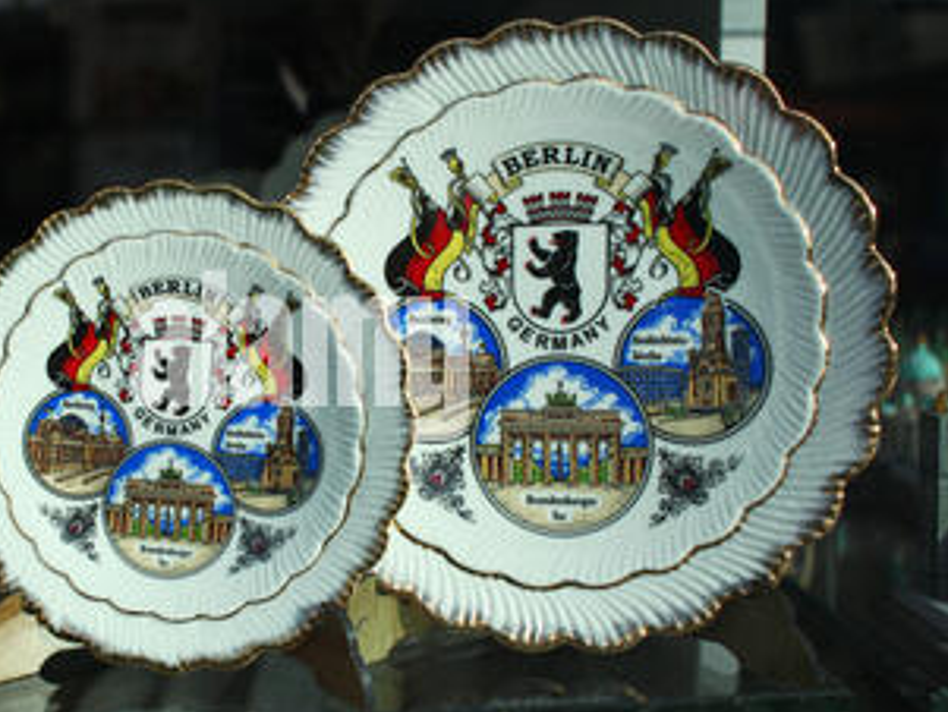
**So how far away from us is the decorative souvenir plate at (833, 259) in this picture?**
61.4 cm.

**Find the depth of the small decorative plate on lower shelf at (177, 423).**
62.7 cm.

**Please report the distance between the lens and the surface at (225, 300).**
62.1 cm.

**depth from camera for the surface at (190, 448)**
62.6 cm.

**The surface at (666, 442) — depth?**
62.9 cm.

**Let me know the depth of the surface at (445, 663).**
64.0 cm.

